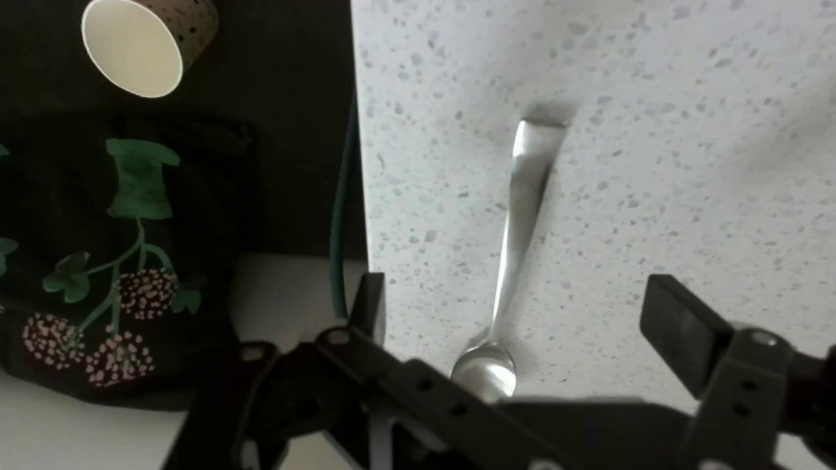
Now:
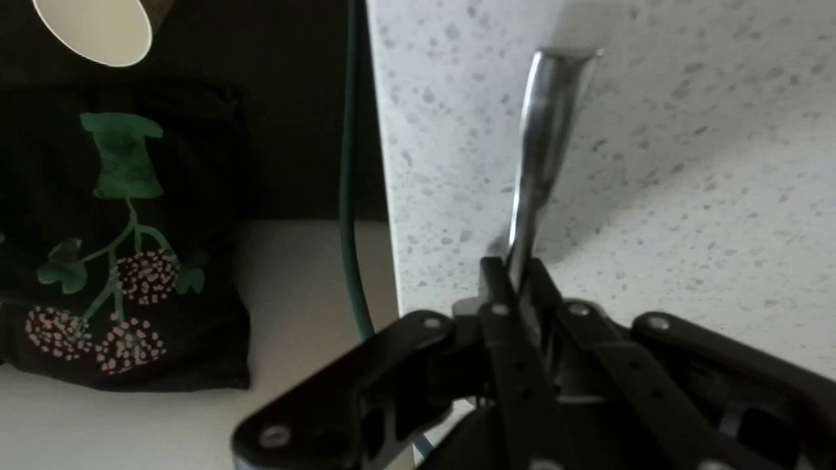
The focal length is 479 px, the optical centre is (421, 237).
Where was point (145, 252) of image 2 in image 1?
[147, 269]
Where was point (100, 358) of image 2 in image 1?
[90, 369]
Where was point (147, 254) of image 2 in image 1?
[150, 271]
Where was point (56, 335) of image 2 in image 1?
[51, 343]
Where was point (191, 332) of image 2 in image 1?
[181, 351]
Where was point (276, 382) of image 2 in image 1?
hidden
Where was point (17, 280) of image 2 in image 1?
[23, 286]
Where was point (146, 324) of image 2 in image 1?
[139, 338]
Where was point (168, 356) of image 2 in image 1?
[156, 373]
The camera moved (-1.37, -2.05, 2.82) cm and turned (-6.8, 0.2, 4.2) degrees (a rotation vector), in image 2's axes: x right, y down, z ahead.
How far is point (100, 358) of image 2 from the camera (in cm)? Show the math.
Same point in image 1: (90, 369)
Lens distortion: small
With the camera's turn undone = (90, 369) rotated by (6.8, -0.2, -4.2) degrees = (105, 333)
Disparity in y = 333 - 358 = -25 px
Pixels from centre = 333 - 237 = 96 px
Depth = (focal length × move down - pixels from centre × move ahead) / disparity = (479 × (-2.05) - 96 × 2.82) / (-25) = (-981.95 - 270.72) / (-25) = -1252.67 / (-25) = 50.1 cm
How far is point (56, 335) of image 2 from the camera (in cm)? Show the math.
Same point in image 1: (51, 343)
Lens distortion: small
With the camera's turn undone = (51, 343) rotated by (6.8, -0.2, -4.2) degrees = (63, 311)
Disparity in y = 311 - 335 = -24 px
Pixels from centre = 311 - 237 = 74 px
Depth = (focal length × move down - pixels from centre × move ahead) / disparity = (479 × (-2.05) - 74 × 2.82) / (-24) = (-981.95 - 208.68) / (-24) = -1190.63 / (-24) = 49.6 cm
